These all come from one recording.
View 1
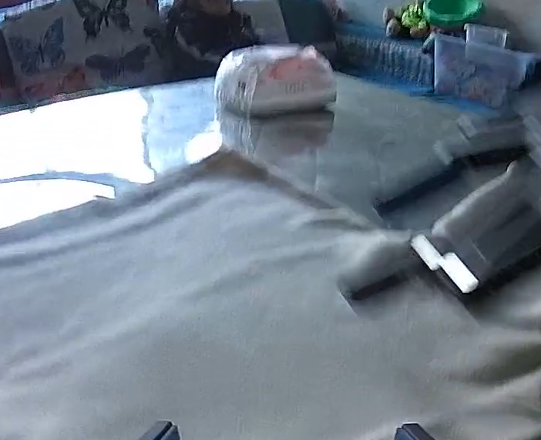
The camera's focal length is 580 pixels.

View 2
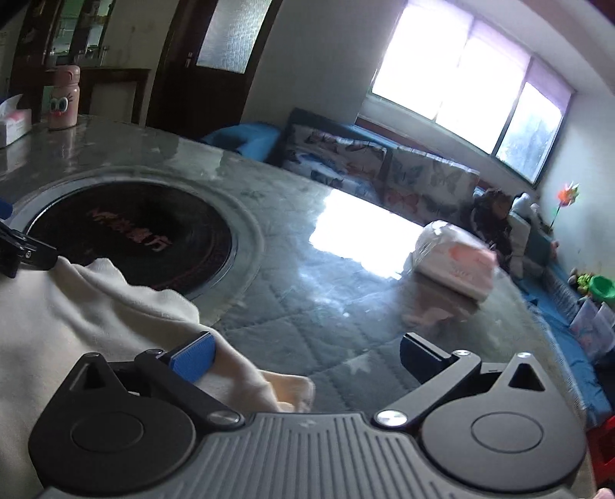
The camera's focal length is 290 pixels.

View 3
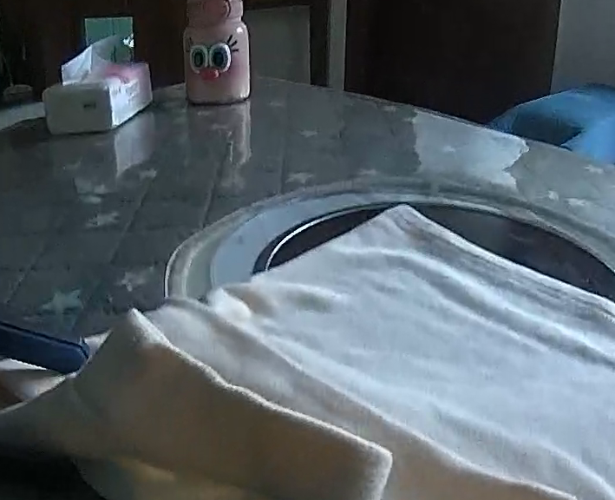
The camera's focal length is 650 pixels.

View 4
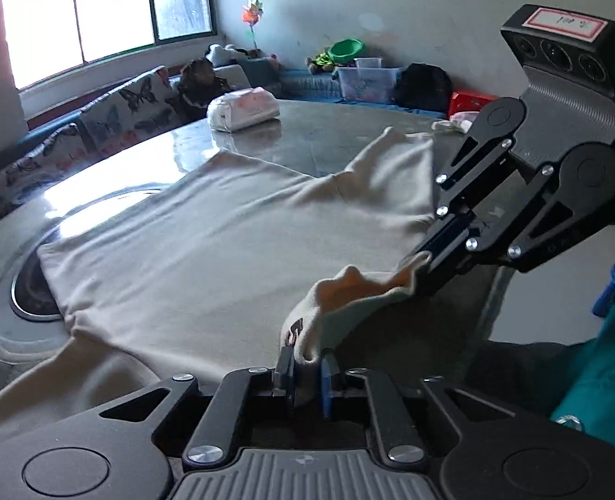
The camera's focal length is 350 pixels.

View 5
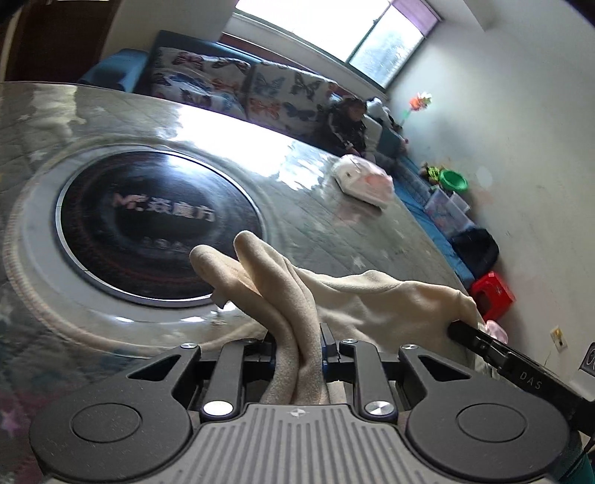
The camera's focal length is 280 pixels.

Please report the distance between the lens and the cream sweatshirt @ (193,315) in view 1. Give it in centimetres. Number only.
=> 27.4
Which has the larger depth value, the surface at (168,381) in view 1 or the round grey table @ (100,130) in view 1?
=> round grey table @ (100,130) in view 1
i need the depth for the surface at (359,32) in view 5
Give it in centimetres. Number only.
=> 209.3
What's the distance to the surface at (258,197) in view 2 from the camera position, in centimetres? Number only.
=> 38.2
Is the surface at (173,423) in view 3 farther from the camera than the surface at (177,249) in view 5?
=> no
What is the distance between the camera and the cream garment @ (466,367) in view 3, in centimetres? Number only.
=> 29.4
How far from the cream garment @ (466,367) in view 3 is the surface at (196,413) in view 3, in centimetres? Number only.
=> 17.4
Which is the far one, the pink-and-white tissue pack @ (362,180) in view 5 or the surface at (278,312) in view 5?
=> pink-and-white tissue pack @ (362,180) in view 5
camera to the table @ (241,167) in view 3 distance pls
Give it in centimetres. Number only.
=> 55.7
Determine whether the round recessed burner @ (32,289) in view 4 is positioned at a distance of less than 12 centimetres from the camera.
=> no
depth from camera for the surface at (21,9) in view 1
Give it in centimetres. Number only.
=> 173.3
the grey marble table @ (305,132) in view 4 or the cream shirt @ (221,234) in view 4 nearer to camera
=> cream shirt
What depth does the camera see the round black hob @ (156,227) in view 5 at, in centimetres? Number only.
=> 23.5
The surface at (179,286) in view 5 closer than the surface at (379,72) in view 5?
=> yes
